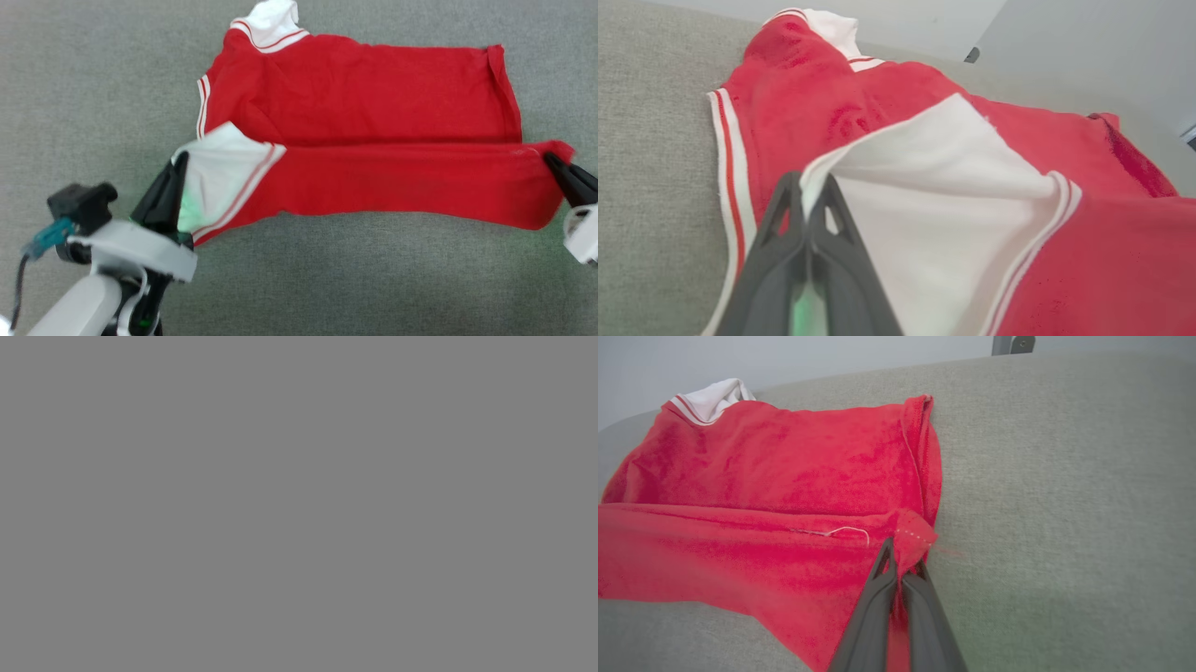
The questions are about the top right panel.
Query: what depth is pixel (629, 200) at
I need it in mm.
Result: 166 mm
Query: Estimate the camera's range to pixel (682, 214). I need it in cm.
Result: 17.4 cm
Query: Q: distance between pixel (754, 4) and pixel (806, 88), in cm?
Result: 34.3 cm
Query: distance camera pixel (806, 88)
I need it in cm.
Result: 22.6 cm
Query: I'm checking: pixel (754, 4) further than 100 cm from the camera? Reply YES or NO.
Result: NO
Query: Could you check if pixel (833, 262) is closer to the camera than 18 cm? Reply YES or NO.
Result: YES
